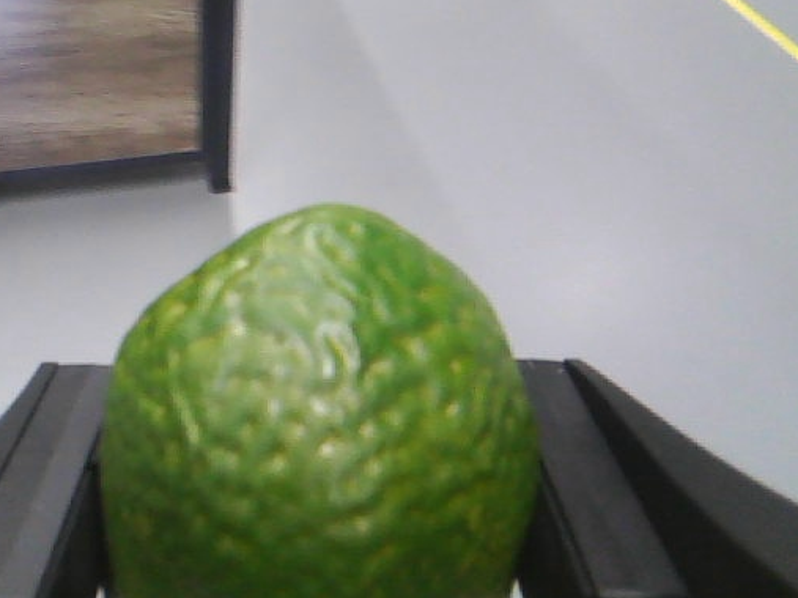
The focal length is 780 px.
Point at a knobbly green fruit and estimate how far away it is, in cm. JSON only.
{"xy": [318, 447], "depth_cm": 8.5}
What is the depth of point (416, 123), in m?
1.911
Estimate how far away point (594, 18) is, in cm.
239.6
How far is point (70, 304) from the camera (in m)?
1.414
